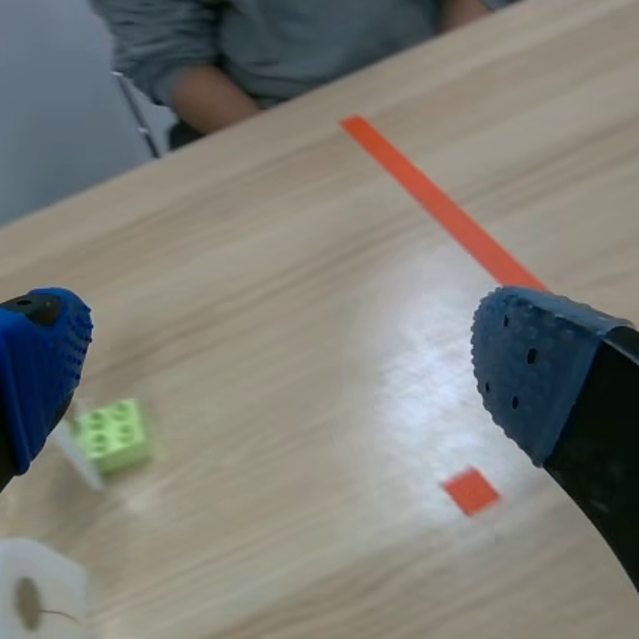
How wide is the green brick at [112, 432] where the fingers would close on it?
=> 38 mm
